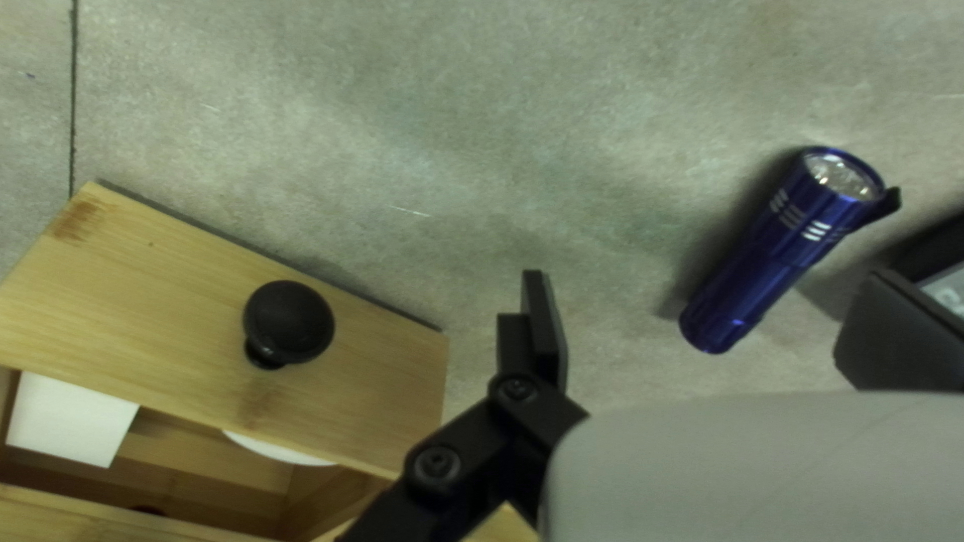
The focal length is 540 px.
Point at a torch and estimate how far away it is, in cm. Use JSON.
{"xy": [768, 262], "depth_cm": 17.9}
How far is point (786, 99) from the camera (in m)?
0.158
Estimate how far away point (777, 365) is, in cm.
26.5
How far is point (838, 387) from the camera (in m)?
0.278
